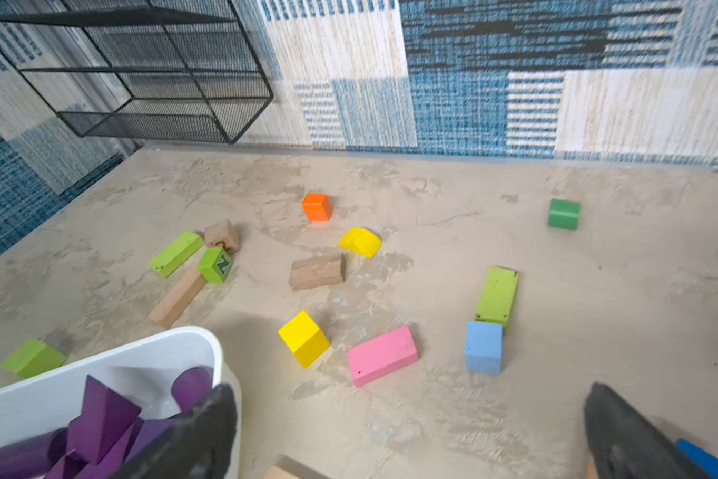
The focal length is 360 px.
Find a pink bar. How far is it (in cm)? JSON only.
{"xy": [387, 352], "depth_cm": 32.3}
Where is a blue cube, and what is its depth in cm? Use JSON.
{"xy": [482, 352], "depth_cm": 29.4}
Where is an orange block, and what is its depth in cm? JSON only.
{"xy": [317, 205], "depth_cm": 46.8}
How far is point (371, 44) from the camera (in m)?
0.510
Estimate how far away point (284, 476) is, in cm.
26.7
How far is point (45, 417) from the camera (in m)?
0.319
